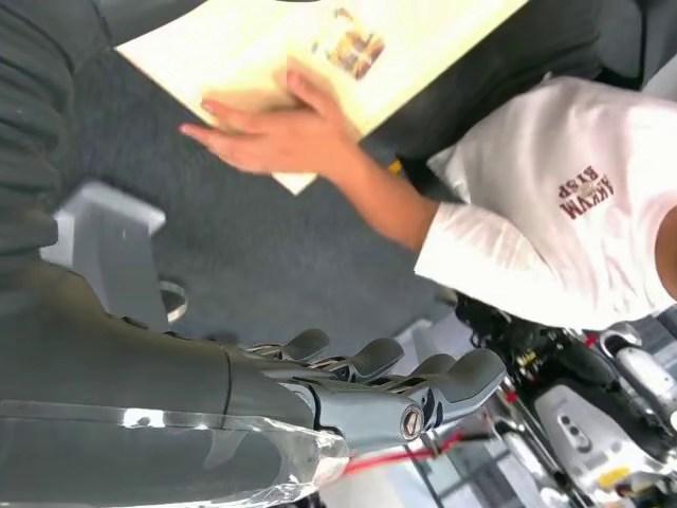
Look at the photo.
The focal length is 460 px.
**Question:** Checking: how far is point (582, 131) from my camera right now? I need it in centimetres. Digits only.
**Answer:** 72.3

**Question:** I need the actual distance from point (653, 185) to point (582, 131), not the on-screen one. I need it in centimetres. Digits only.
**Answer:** 13.8

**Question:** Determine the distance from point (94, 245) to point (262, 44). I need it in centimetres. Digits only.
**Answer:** 107.5

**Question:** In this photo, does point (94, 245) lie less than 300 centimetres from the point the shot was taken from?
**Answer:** yes

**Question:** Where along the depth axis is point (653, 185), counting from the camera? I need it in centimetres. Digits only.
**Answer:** 66.3

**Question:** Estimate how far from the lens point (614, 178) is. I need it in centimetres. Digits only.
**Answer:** 67.9

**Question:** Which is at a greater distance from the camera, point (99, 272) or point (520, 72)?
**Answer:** point (99, 272)

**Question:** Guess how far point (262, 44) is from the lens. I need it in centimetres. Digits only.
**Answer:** 45.2

